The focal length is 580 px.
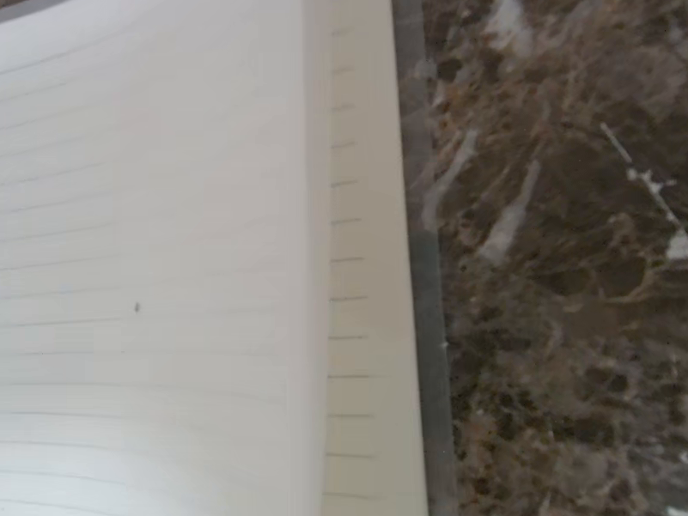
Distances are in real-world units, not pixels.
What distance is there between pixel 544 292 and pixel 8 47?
0.187 m

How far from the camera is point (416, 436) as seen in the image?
0.138 m

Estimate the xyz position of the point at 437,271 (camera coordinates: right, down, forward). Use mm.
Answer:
(21, 3, 138)

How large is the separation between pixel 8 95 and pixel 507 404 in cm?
18.2

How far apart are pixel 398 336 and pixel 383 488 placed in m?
0.034

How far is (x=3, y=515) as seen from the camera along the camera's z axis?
173 millimetres

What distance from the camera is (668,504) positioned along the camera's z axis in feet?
0.392

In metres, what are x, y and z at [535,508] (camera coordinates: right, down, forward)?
(0.041, 0.051, 0.128)

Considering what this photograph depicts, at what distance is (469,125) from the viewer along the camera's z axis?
0.448 feet

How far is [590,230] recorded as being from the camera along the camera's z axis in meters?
0.127

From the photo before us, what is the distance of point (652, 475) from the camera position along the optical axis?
12.1 centimetres

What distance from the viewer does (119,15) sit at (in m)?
0.176

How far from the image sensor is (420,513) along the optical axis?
0.447ft

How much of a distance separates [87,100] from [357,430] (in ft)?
0.413

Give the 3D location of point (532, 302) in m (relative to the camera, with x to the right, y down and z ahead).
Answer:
(0.041, 0.009, 0.130)

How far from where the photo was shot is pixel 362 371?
5.59 inches

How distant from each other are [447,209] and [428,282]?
0.017 metres

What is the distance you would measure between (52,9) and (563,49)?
0.160 metres
